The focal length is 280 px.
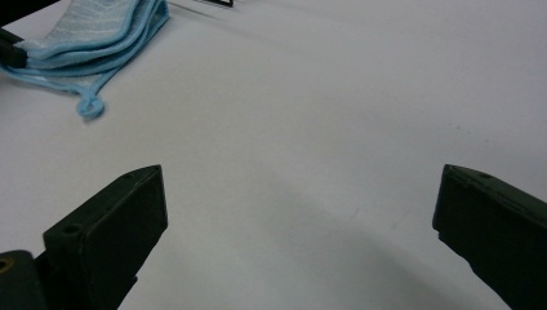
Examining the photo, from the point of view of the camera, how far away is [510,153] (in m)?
0.146

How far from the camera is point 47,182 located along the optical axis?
0.671 ft

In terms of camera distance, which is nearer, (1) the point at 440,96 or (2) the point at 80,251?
(2) the point at 80,251

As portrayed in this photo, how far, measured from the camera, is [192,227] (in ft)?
0.513

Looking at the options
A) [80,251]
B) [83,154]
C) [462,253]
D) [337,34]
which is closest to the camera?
[80,251]

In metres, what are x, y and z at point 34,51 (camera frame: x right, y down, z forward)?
(-0.243, -0.106, 0.284)

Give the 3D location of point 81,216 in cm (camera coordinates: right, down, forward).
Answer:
(-4.3, 1.4, 6.2)

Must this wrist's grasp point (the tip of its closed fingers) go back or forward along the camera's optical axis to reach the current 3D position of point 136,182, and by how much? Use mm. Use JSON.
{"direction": "back", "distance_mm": 34}

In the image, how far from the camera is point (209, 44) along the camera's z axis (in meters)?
0.282

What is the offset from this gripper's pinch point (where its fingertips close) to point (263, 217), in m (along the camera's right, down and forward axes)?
(-0.014, 0.027, 0.039)

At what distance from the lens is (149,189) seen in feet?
0.268

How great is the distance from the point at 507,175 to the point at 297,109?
12.4 cm

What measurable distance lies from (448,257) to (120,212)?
5.10 inches

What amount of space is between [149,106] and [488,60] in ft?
0.849

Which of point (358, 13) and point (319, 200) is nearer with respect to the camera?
point (319, 200)

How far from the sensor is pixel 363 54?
22.3 cm

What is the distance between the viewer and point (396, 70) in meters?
0.203

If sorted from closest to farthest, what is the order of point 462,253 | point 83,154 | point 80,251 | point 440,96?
point 80,251 → point 462,253 → point 440,96 → point 83,154

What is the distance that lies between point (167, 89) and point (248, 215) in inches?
6.02

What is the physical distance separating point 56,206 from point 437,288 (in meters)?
0.228

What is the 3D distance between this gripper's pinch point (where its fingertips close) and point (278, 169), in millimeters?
57

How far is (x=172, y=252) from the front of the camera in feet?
0.491

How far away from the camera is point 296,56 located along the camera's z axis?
240 mm

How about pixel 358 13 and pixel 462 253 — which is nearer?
pixel 462 253

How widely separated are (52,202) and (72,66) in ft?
0.538

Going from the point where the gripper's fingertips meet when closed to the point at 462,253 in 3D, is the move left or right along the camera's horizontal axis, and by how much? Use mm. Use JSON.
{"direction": "right", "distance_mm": 46}

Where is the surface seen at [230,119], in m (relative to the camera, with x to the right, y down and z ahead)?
(-0.031, -0.026, 0.206)
